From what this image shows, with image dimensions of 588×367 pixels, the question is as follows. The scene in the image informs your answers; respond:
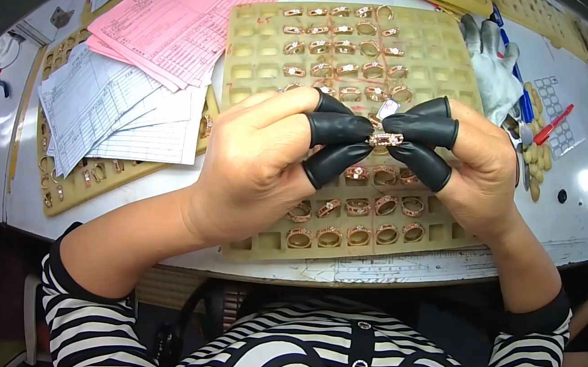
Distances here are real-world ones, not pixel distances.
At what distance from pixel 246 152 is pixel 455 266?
0.23 meters

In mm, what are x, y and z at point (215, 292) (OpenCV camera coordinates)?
(-186, 256, 601)

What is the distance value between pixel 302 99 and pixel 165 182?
0.576 feet

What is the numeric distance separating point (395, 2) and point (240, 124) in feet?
0.91

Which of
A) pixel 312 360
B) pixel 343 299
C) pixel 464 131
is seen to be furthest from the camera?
pixel 343 299

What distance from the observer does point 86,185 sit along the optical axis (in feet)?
0.79

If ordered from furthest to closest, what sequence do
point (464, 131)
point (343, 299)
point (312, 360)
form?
point (343, 299), point (312, 360), point (464, 131)

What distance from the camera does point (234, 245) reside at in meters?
0.23

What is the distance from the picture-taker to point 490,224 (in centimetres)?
15.2

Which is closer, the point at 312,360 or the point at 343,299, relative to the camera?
the point at 312,360

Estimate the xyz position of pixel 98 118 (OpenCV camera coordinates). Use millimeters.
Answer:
(-201, -68, 228)

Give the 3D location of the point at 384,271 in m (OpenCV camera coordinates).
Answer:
(0.083, 0.081, 0.237)

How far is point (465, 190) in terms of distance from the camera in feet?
0.48

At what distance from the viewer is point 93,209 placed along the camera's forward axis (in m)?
0.25

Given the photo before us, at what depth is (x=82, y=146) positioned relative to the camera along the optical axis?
225 millimetres

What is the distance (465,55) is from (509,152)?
17.1 centimetres

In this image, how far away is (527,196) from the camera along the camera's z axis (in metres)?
0.24

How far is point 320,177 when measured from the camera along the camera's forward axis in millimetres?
156

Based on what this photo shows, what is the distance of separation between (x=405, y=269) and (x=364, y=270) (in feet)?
0.13

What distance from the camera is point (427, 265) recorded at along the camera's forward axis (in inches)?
9.29

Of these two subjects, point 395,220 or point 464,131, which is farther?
point 395,220

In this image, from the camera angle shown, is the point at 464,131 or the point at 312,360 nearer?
the point at 464,131

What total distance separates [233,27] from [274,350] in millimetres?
305
